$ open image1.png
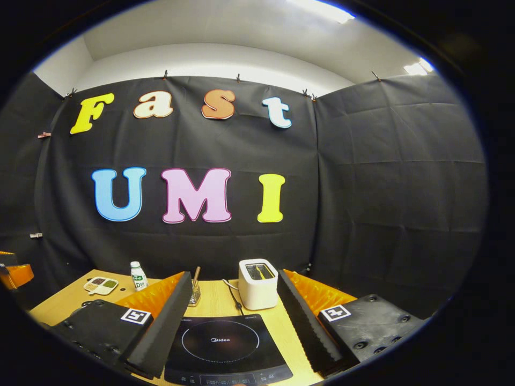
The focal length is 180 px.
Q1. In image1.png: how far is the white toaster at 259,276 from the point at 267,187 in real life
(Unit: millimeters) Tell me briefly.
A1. I'd say 586 millimeters.

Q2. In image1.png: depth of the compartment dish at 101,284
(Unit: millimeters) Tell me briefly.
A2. Around 428 millimeters.

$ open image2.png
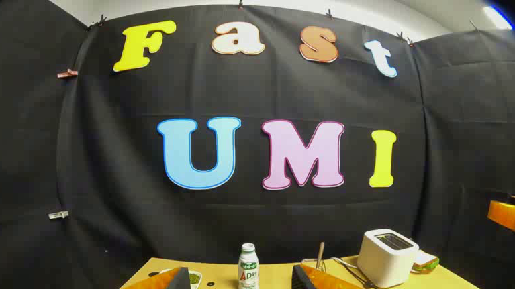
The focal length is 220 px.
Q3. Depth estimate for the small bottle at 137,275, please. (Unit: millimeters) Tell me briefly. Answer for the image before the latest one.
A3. 467 millimeters or so.

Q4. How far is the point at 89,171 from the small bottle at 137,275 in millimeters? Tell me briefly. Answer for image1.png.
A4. I get 709 millimeters.

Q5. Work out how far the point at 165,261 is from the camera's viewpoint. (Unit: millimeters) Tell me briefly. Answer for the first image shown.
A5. Close to 774 millimeters.

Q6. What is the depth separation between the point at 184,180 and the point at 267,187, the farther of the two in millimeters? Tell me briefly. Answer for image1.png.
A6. Approximately 167 millimeters.

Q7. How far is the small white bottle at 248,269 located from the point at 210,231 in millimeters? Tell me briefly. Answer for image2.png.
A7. About 290 millimeters apart.

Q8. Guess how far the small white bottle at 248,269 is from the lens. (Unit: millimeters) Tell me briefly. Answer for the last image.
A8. I'd say 523 millimeters.

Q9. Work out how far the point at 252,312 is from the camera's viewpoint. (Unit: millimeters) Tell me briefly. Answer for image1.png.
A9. Approximately 494 millimeters.

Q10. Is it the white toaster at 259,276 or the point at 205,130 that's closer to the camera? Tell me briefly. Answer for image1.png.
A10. It's the white toaster at 259,276.

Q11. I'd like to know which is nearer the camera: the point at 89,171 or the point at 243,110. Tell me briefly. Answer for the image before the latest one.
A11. The point at 89,171 is nearer.

